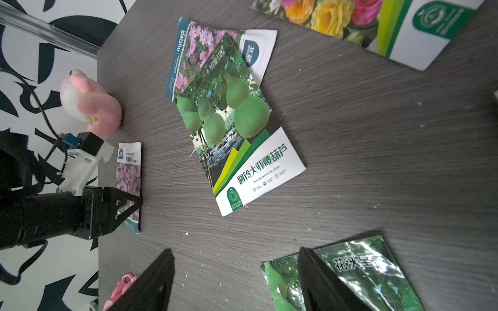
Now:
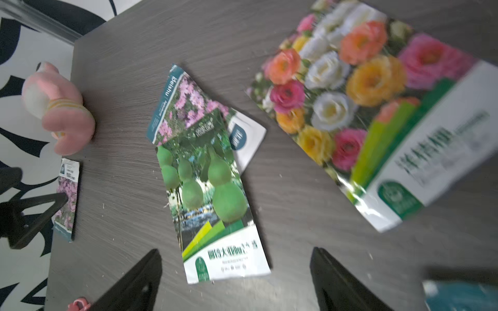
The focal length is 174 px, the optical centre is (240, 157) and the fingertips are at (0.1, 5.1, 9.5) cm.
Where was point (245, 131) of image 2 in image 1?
[257, 42]
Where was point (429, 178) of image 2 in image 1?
out of view
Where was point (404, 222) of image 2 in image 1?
[453, 43]
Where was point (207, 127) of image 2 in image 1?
[219, 56]
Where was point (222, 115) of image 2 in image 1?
[232, 38]
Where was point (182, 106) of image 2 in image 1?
[193, 51]
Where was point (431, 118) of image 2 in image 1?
out of view
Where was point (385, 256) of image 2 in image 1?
[439, 94]
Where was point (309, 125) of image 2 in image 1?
[322, 0]
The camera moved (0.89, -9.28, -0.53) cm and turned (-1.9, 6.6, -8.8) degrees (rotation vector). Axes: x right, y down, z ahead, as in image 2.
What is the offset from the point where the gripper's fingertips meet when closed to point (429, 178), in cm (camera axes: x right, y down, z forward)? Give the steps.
Match in image 1: out of view, so can't triangulate
Depth by eye ≈ 11.9 cm
Right of the camera = (x - centre x) * depth / focal length = (429 - 240) * 11.9 / 174 = 12.9 cm
Down from the camera = (y - centre y) * depth / focal length = (178 - 157) * 11.9 / 174 = 1.4 cm
Offset = (right, down, depth) - fingertips = (12.9, 1.4, 11.9) - (0.1, 5.1, 9.5) = (12.8, -3.7, 2.4) cm
Is that point where the fingertips would close? no
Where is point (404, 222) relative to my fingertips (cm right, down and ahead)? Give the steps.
Match in image 1: (453, 43)
Lens distortion: small, but non-square pixels can throw off triangulation
Depth by eye ≈ 12.6 cm
Right of the camera ≈ 11.9 cm
Down from the camera ≈ 4.4 cm
Offset = (right, down, depth) - fingertips = (11.9, 4.4, 12.6) - (0.1, 5.1, 9.5) = (11.8, -0.7, 3.1) cm
Is that point where the fingertips would close? no
